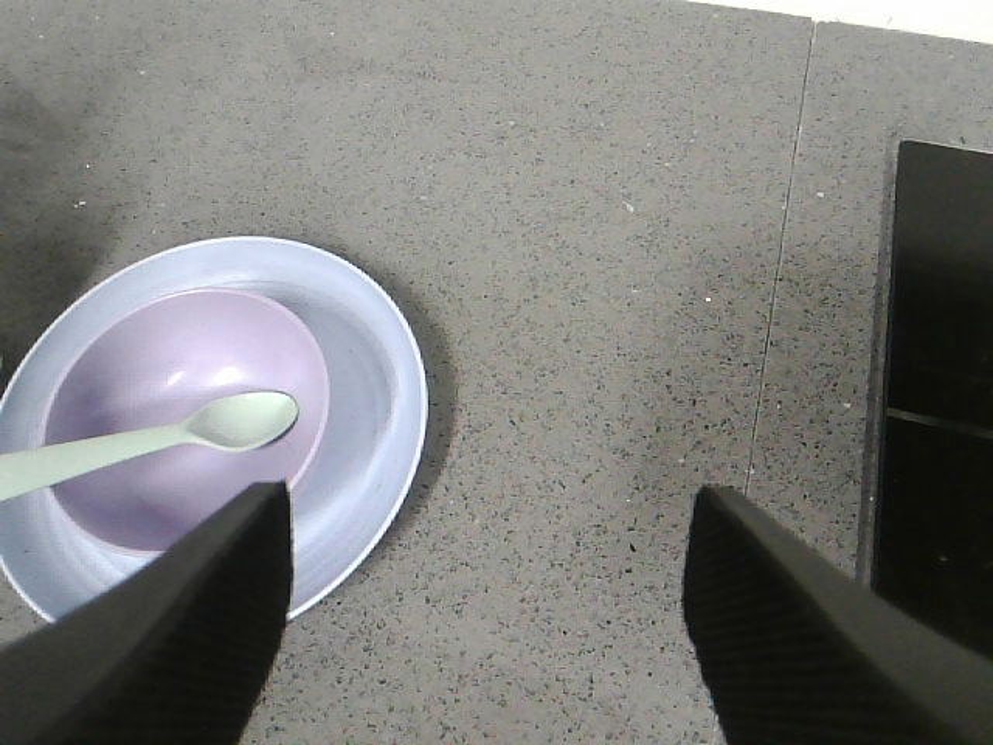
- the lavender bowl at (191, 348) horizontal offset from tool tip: left: 160mm
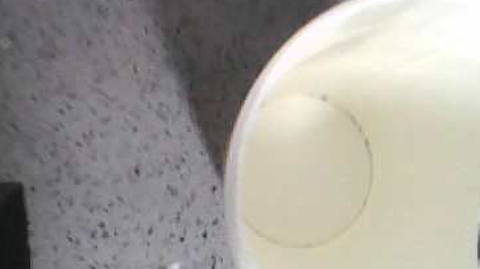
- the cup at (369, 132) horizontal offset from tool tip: right: 47mm
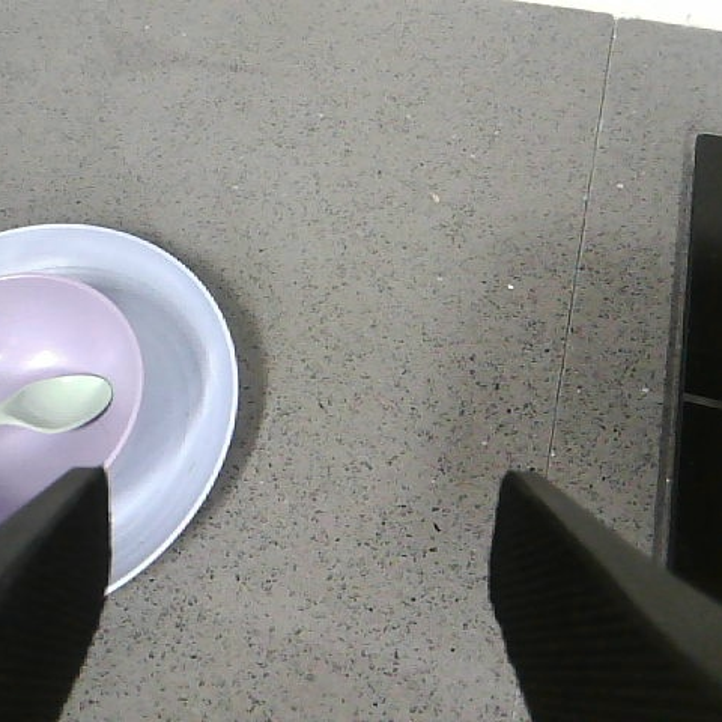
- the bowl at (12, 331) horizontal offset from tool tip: left: 159mm
